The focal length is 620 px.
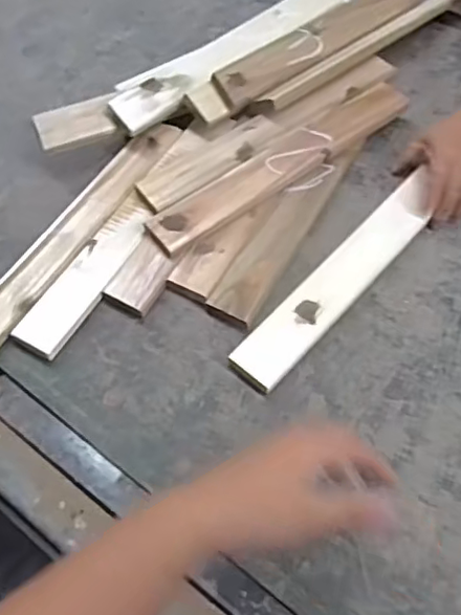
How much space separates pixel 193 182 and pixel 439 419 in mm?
353

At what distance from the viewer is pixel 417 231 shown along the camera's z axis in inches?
26.71

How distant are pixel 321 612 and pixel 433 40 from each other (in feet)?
2.42

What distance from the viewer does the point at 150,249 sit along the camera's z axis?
0.66m

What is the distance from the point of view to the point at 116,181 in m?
0.72

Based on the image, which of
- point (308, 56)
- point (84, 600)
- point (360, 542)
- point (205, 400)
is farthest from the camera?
point (308, 56)

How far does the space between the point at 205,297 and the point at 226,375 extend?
85 millimetres

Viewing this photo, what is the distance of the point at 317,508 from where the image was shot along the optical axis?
39.6 cm

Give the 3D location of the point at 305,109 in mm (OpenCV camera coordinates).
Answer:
(91, -241, 745)

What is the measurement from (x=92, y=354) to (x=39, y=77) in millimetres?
469

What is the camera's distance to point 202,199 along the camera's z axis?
0.69m

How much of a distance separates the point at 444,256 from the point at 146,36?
549mm

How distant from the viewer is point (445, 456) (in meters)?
0.56

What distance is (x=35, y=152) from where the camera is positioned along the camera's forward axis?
0.76 metres

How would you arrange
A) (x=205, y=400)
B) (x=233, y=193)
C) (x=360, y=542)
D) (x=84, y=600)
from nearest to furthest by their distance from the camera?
(x=84, y=600) → (x=360, y=542) → (x=205, y=400) → (x=233, y=193)

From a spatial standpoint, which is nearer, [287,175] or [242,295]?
[242,295]

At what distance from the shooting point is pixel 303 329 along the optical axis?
615 millimetres

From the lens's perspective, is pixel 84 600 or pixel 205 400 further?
pixel 205 400

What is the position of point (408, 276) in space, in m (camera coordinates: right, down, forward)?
(0.186, -0.034, 0.658)

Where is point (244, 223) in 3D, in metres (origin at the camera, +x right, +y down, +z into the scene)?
(0.016, -0.093, 0.683)

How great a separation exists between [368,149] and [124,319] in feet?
1.18

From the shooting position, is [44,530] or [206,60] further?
[206,60]

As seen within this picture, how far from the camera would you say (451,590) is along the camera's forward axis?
1.658ft
